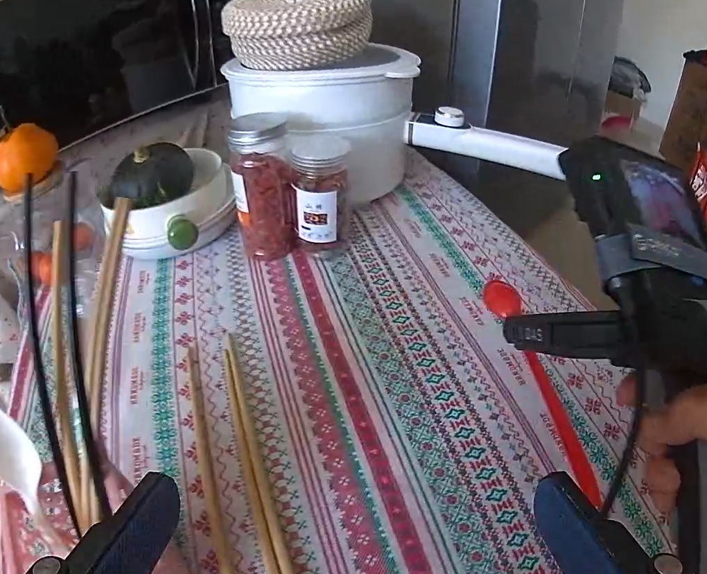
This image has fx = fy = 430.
Operator: i need the depth for the white spoon at 5,452
(in inches) No need to be exact. Say it as you would aloud.
Robot: Six inches
Operator: The microwave at 81,46 closer than the surface at 79,135?
Robot: Yes
Operator: Given the surface at 394,507 and the green squash at 163,199, return the one farther from the camera.
Robot: The green squash at 163,199
